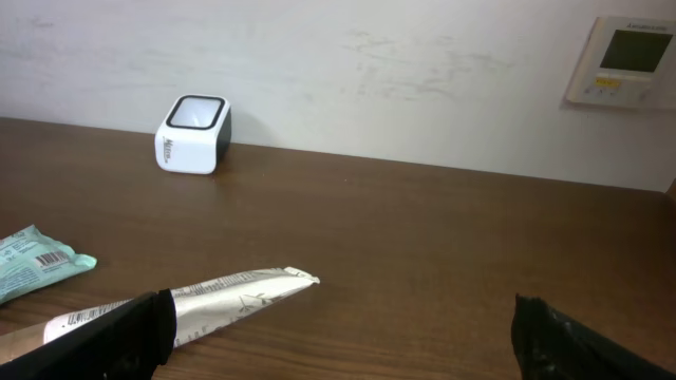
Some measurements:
The mint-green pouch at <40, 262> is positioned to the gripper's left.
For the fingertips to be even with the mint-green pouch at <40, 262>, the arm must advance 17.2 centimetres.
